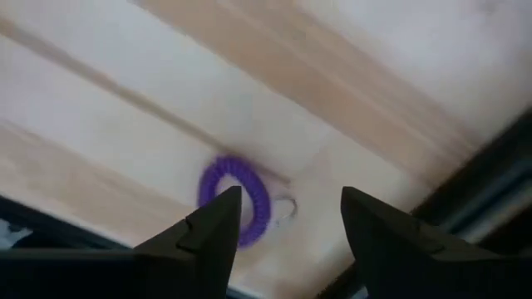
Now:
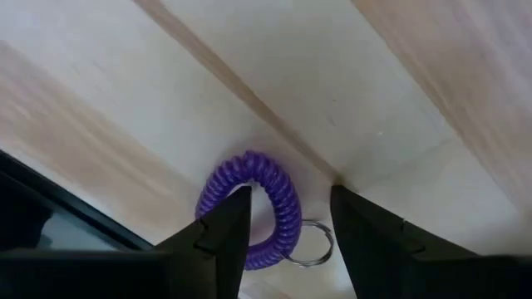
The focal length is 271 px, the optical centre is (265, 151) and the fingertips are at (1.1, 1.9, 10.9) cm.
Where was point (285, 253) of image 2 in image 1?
[264, 229]
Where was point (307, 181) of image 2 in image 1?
[264, 169]
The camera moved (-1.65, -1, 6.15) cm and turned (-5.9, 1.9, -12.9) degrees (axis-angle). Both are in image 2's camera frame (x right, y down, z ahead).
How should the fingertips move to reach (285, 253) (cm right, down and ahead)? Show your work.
Match in image 1: (264, 229)
Lens distortion: small
Corrected for the turn = (264, 229) rotated by (5.9, -1.9, 12.9) degrees = (241, 197)
Parallax in y = 197 - 253 = -56 px
Pixels from centre = 197 - 151 = 46 px
Depth = (focal length * move down - pixels from centre * move ahead) / parallax = (271 * (-1) - 46 * 6.15) / (-56) = (-271 - 282.9) / (-56) = -553.9 / (-56) = 9.9 cm
Right of the camera = (x - centre x) * depth / focal length = (285 - 265) * 9.9 / 271 = 0.7 cm
Down from the camera = (y - centre y) * depth / focal length = (253 - 151) * 9.9 / 271 = 3.7 cm
From the fingertips = (right, down, depth) - fingertips = (0.7, 3.7, 9.9) - (1.1, 1.9, 10.9) = (-0.4, 1.8, -1.0) cm
Between the fingers? maybe
